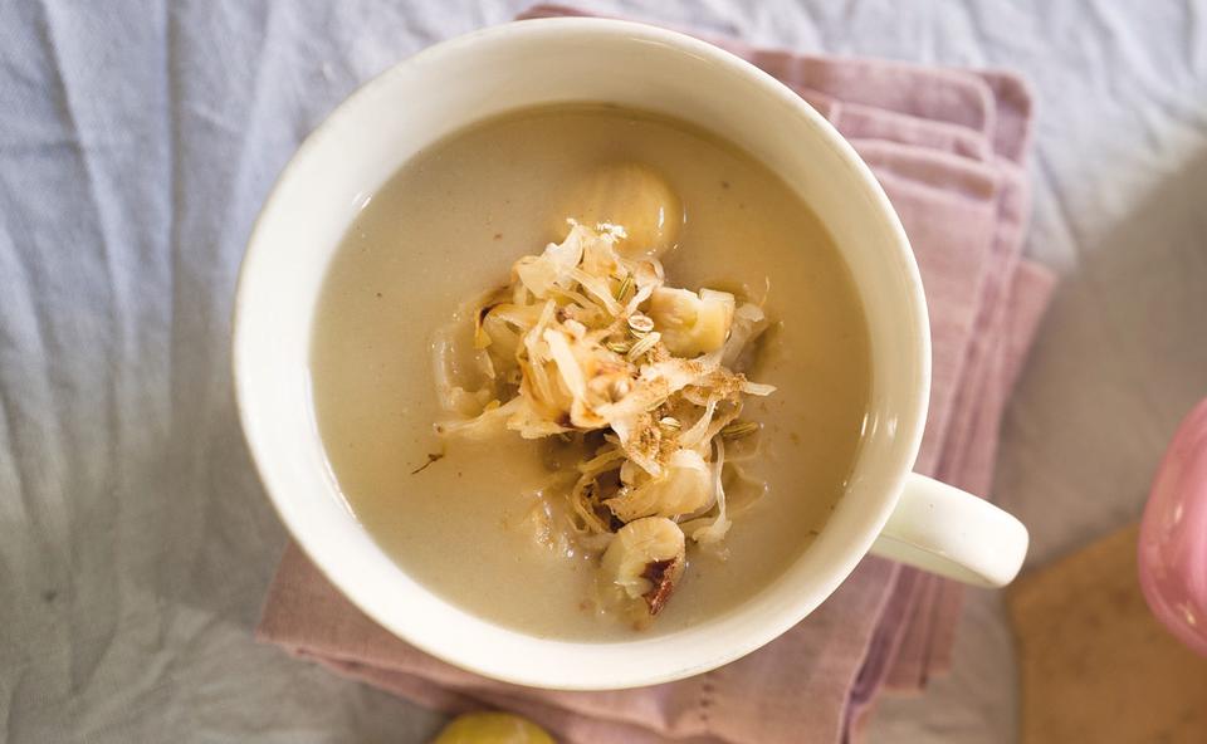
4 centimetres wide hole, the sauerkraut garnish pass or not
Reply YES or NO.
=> NO
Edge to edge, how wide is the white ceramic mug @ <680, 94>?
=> 11.4 centimetres
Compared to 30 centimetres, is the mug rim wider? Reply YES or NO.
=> NO
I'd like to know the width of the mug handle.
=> 1.5 centimetres
